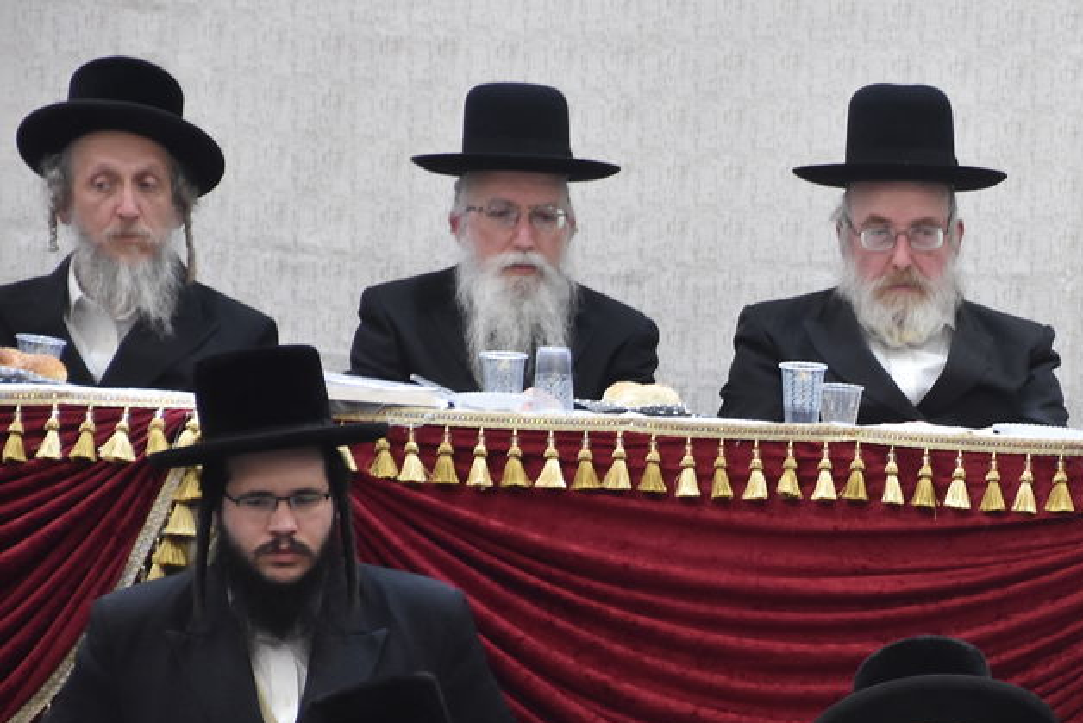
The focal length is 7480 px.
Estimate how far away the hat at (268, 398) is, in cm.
978.0
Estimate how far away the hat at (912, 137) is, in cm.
1135.0
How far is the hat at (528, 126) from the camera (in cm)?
1195.0
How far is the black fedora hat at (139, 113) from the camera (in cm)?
1175.0
